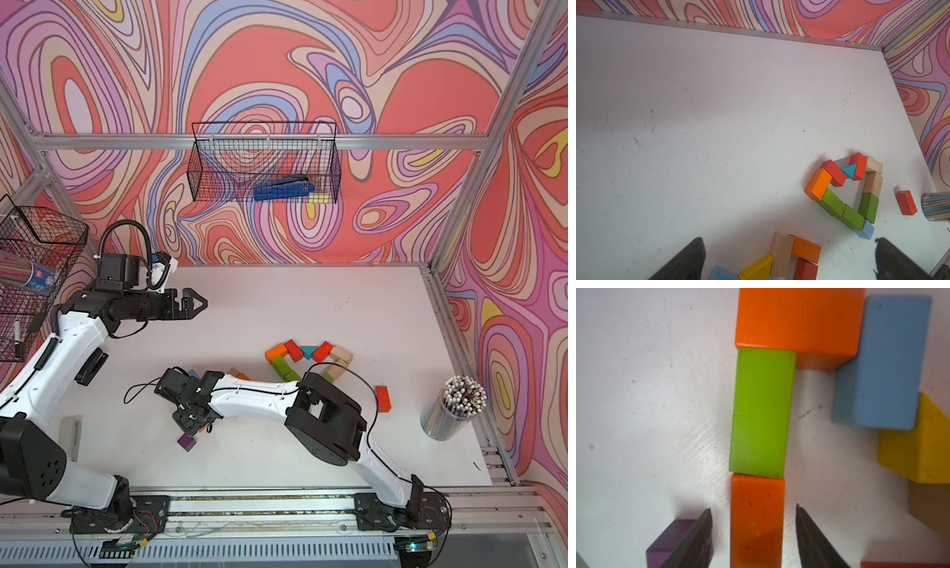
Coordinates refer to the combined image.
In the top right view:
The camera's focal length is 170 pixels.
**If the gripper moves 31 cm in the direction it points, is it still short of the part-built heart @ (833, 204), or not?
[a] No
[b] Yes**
[a] No

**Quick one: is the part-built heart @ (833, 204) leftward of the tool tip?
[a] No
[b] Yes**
[a] No

